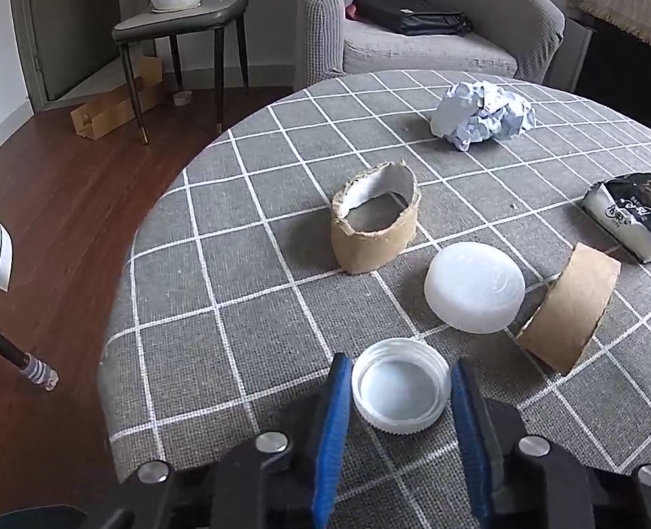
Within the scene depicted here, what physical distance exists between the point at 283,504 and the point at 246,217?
141 millimetres

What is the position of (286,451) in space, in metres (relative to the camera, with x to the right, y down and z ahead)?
(-0.009, 0.039, 0.078)

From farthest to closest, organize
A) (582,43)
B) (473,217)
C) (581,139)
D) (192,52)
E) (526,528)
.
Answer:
1. (192,52)
2. (582,43)
3. (581,139)
4. (473,217)
5. (526,528)

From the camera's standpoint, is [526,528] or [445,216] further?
[445,216]

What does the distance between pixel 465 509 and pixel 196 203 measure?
0.175 metres

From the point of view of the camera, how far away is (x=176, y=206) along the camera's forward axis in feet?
0.635

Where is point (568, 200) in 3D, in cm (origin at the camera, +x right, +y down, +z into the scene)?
(13.8, -3.8, 20.0)

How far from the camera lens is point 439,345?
0.138 metres

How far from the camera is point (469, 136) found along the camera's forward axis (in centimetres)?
21.8

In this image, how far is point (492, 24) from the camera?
38.70 inches

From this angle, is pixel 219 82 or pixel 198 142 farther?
pixel 198 142

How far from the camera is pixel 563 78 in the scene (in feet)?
4.132

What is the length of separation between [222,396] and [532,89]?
371 mm

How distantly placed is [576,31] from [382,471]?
1.628m

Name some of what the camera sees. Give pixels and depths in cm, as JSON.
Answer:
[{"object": "white screw cap", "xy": [401, 384], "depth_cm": 12.4}]

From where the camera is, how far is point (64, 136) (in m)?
1.432

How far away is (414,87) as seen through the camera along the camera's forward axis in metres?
0.304

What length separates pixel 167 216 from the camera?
0.619ft
